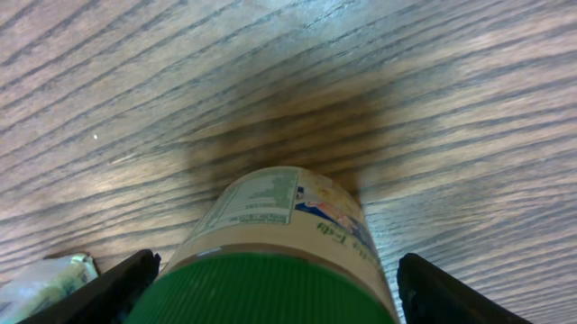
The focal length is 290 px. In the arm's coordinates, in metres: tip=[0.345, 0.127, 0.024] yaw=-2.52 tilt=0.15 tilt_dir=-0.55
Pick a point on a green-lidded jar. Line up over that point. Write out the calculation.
Green-lidded jar: pixel (275, 264)
Where the gripper would land: (290, 220)
Error right in the image ~ 0.000 m
Error up in the image ~ 0.022 m (measured in the arm's xy plane; from this camera angle, the point appears below the landing spot)
Image right, in the arm's axes = (cos(yaw), sin(yaw)) = (cos(-2.52), sin(-2.52)) = (-0.813, -0.582)
Image up, in the arm's axes = (-sin(yaw), cos(yaw)) = (0.582, -0.813)
Move = error right * image right + error up * image up = 0.000 * (-0.813, -0.582) + 0.022 * (0.582, -0.813) = (0.013, -0.018) m
Target = tip + move = (0.345, 0.127) + (0.013, -0.018) = (0.358, 0.109) m
Length of the move = sqrt(0.013**2 + (-0.018)**2) = 0.022 m
Already lined up (within 0.02 m)? 0.022 >= 0.02, so no
